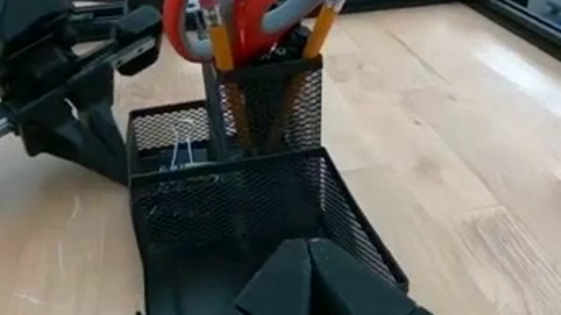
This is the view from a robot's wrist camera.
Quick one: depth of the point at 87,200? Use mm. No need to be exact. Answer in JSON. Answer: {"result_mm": 331}
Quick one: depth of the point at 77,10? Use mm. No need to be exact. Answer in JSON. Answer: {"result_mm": 575}
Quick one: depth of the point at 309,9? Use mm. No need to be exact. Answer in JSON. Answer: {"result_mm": 221}
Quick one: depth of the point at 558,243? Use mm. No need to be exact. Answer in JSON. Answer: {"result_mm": 291}
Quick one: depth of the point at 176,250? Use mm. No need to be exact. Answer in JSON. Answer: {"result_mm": 289}
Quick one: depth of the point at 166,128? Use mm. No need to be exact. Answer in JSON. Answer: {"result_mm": 351}
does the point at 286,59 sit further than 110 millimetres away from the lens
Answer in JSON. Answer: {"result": true}
